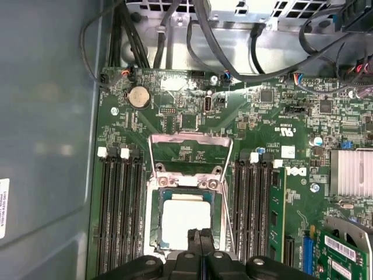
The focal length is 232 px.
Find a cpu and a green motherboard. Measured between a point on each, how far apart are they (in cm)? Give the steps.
Cpu: pixel (185, 224), depth ≈ 20.7 cm
Green motherboard: pixel (192, 117), depth ≈ 22.3 cm
Difference in the image plane ≈ 9.8 cm
Depth difference = 22.3 - 20.7 = 1.6 cm
Straight-line distance = √(difference in the image plane² + depth difference²) = √(9.8² + 1.6²) = 9.9 cm
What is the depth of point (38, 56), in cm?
13.7
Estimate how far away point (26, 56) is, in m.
0.127
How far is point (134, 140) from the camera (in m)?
0.222
